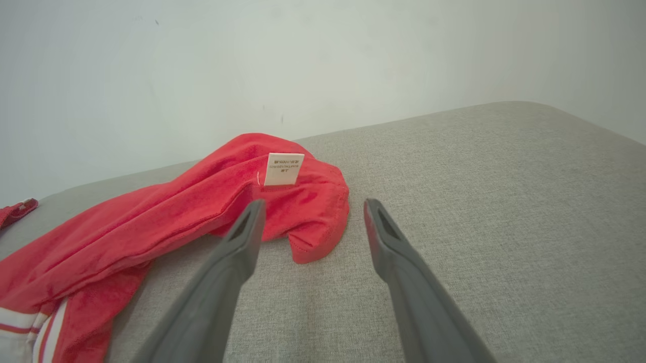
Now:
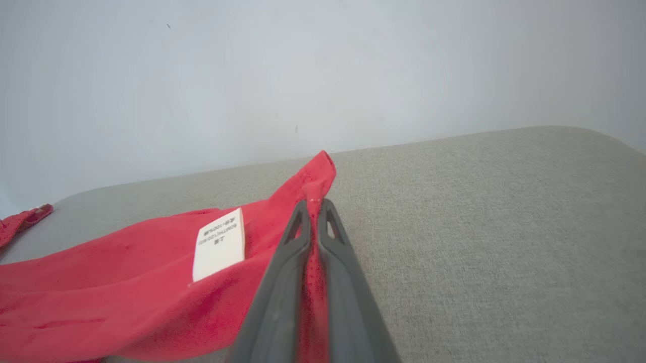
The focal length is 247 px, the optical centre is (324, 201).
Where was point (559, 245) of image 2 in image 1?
[515, 171]
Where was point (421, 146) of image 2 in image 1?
[399, 121]
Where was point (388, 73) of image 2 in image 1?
[365, 64]
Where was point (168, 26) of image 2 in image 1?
[157, 21]
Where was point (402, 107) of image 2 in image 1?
[378, 94]
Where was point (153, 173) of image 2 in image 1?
[137, 170]
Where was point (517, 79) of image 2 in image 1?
[473, 67]
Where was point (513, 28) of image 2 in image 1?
[467, 22]
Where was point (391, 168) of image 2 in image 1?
[376, 137]
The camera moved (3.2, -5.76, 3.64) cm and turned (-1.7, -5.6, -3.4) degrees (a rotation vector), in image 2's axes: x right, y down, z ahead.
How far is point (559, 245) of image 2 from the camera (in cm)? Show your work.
In image 1: (515, 171)
Lens distortion: too large to triangulate
Depth ≈ 18.1 cm
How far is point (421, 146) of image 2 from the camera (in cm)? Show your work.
In image 1: (399, 121)
Lens distortion: small
Corrected for the turn = (399, 121) rotated by (1.7, 5.6, 3.4) degrees = (432, 115)
Shift in y = 115 - 146 = -31 px
Pixels from centre = 115 - 201 = -86 px
Depth = (focal length · move down - pixels from centre · move ahead) / shift = (247 · (-5.76) - (-86) · 3.64) / (-31) = (-1422.72 - (-313.04)) / (-31) = -1109.68 / (-31) = 35.8 cm
